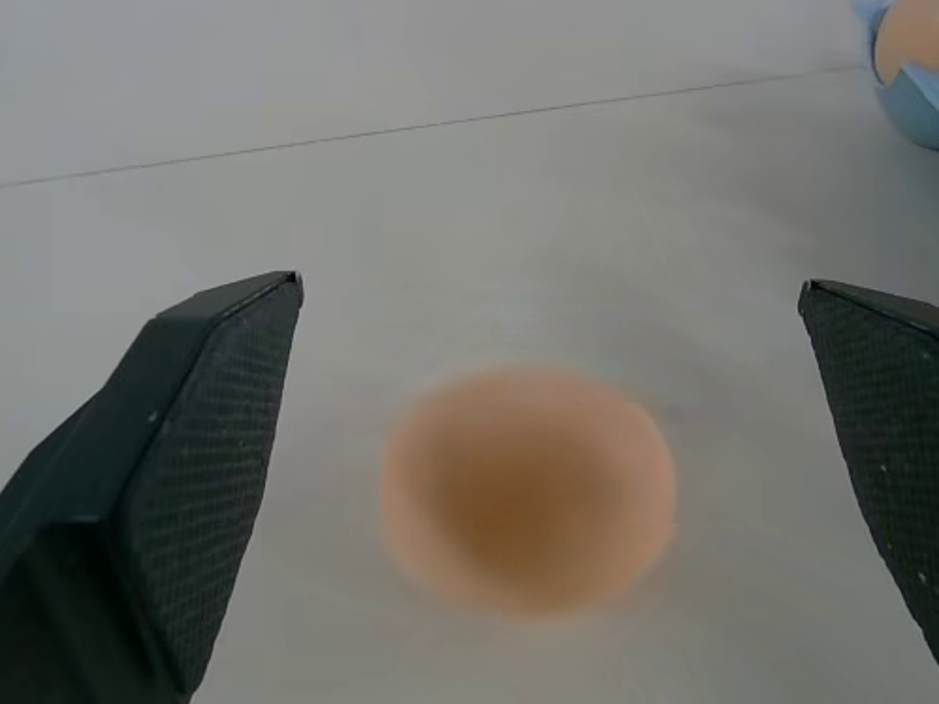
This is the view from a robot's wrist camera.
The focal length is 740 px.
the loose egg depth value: 0.126 m
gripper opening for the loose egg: 0.050 m
